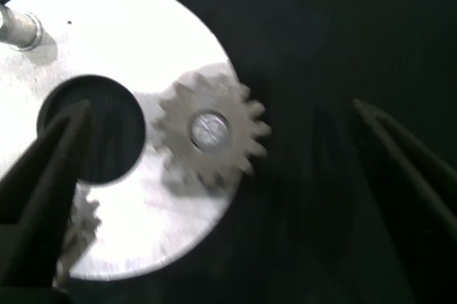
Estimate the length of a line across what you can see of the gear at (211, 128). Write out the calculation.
Actual size ≈ 4.3 cm
Opposite edges: (161, 104), (264, 155)
Size in pixels = √((264 - 161)² + (155 - 104)²) = 115 px
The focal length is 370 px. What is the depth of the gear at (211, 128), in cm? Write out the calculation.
Distance = focal length × actual size / size in pixels = 370 × 4.3 / 115 = 13.8 cm
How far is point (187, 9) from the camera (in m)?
0.160
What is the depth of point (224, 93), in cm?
13.5
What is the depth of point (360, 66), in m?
0.162
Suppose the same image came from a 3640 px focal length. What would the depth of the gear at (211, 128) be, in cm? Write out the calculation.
Distance = focal length × actual size / size in pixels = 3640 × 4.3 / 115 = 136.1 cm
